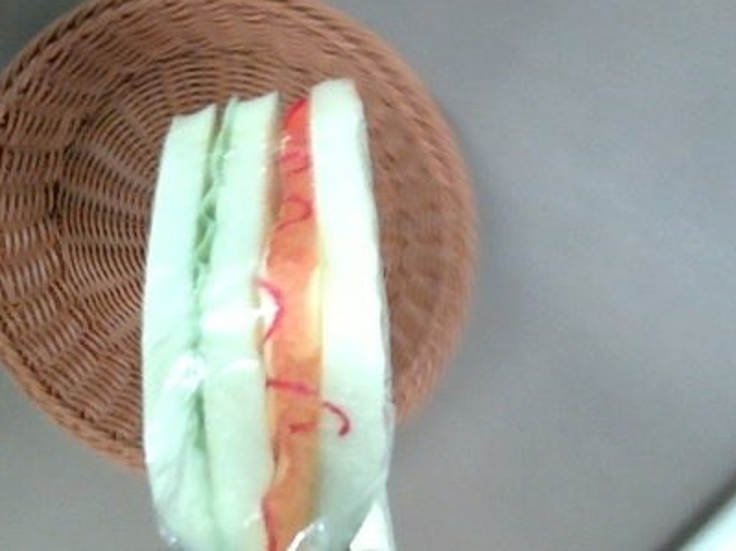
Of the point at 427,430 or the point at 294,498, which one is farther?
the point at 427,430

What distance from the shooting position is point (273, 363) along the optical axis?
127 mm

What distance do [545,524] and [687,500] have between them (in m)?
0.094

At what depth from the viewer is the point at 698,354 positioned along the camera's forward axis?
0.455 meters

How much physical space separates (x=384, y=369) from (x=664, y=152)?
1.162 ft

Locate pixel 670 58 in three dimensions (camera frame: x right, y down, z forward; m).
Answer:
(0.177, -0.128, 0.411)

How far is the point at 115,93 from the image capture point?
16.43 inches

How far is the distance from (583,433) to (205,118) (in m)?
0.387

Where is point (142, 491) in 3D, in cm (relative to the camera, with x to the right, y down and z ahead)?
(-15.5, 14.8, 49.9)

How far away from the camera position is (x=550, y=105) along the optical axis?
42.1cm

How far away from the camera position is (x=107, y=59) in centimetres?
39.7

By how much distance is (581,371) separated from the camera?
461 millimetres

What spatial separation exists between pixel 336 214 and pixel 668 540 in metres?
0.447

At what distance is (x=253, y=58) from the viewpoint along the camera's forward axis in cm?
40.9

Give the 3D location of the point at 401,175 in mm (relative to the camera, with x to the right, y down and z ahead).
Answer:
(19, -58, 414)

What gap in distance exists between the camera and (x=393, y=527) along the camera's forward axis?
493mm

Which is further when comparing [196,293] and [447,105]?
[447,105]

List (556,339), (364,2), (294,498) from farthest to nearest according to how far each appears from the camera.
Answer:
(556,339), (364,2), (294,498)

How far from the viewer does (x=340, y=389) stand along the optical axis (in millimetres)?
127

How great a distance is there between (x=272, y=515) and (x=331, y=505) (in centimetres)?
1.0

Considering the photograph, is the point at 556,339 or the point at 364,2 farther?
the point at 556,339

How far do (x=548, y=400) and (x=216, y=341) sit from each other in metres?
0.375

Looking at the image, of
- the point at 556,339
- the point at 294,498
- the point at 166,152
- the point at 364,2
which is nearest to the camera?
the point at 294,498
